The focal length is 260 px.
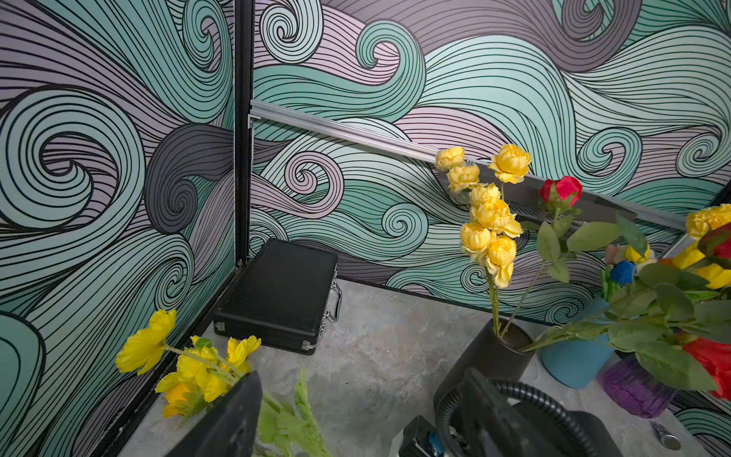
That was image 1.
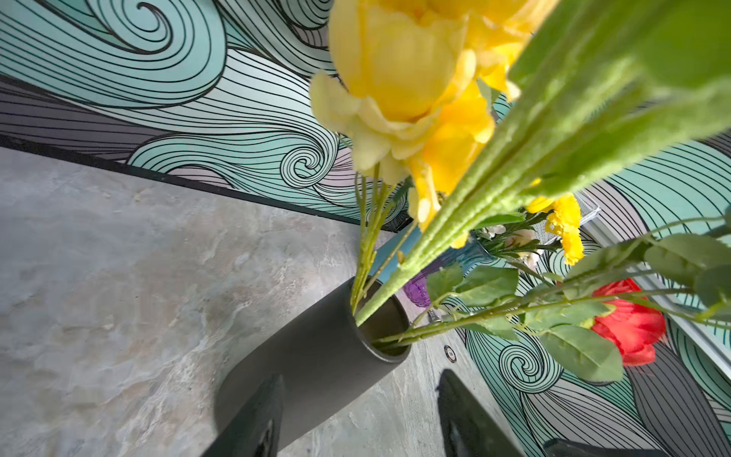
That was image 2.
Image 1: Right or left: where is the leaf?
right
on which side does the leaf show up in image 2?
right
